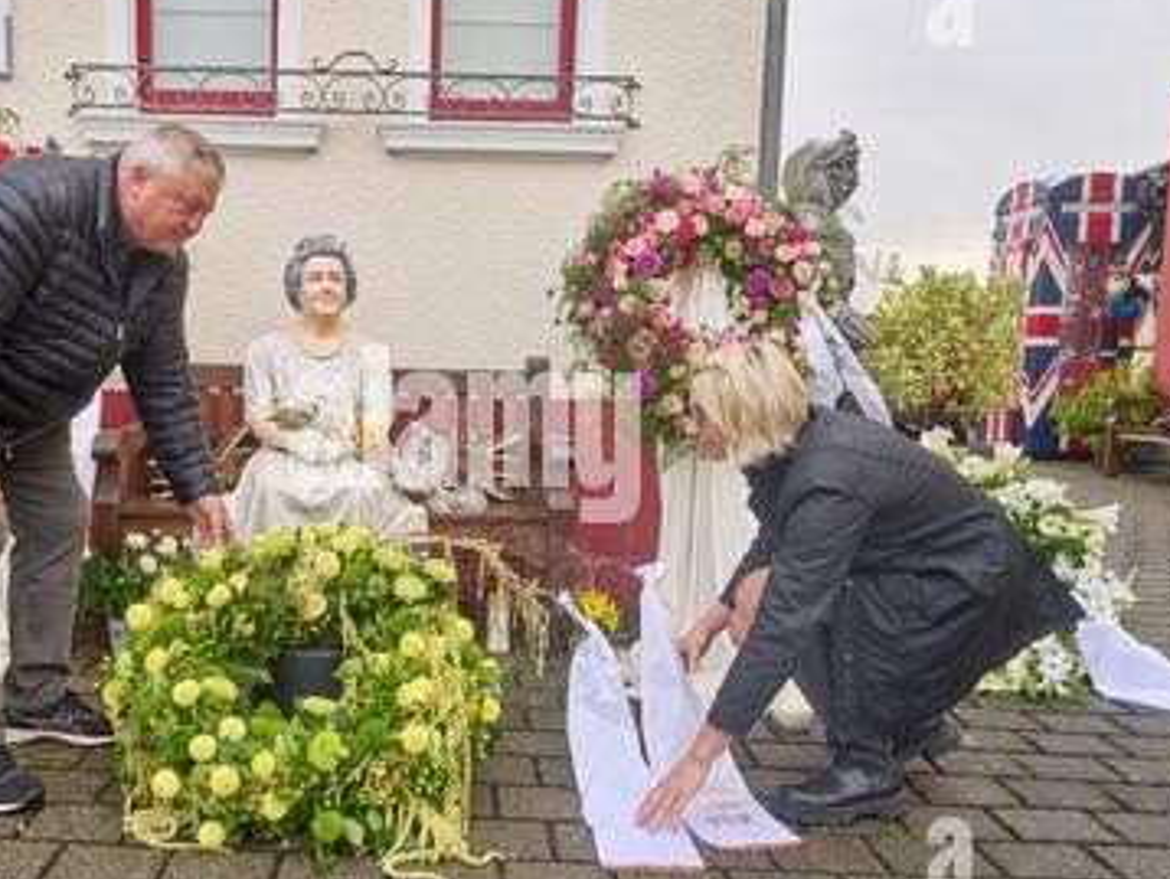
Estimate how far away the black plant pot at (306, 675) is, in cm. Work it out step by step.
Endpoints: (291, 646), (291, 714)
Actual span ≈ 19.5 cm
Span in the image = 714 − 646 = 68 px
Focal length ≈ 1210 px
Distance from the camera = focal length × actual span ÷ span in the image = 1210 × 19.5 ÷ 68 = 347.0 cm
